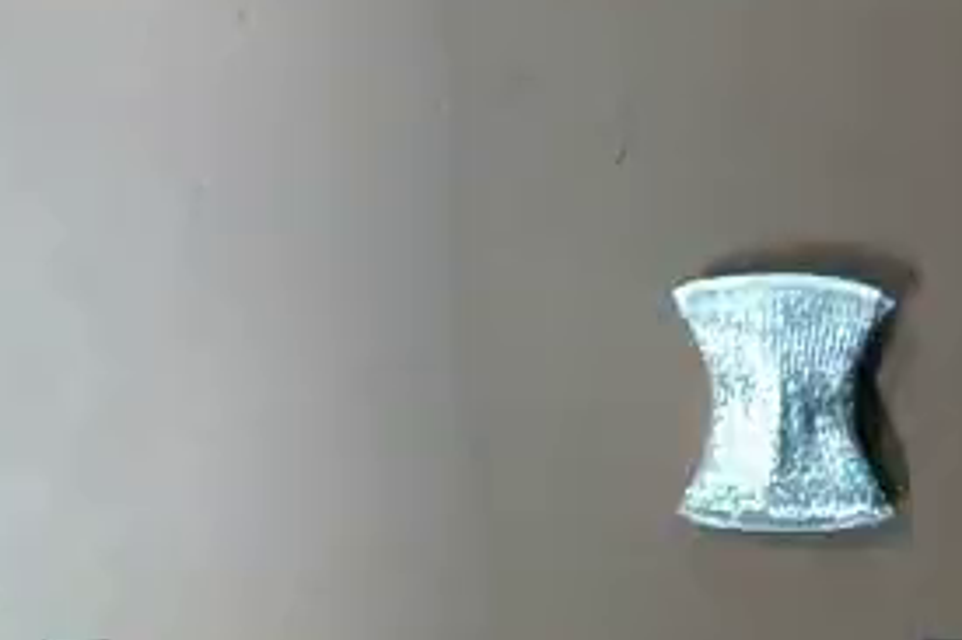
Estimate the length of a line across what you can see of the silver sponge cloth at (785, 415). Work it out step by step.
Physical span ≈ 11.7 cm
Endpoints: (785, 274), (785, 533)
Apparent span = 533 − 274 = 259 px
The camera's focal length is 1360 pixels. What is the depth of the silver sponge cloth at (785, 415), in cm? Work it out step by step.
Distance = focal length × physical span / apparent span = 1360 × 11.7 / 259 = 61.4 cm
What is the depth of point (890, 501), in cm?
61.3
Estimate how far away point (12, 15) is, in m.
0.61
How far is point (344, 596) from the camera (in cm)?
63.0
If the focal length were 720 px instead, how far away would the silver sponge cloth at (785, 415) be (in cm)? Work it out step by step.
Distance = focal length × physical span / apparent span = 720 × 11.7 / 259 = 32.5 cm
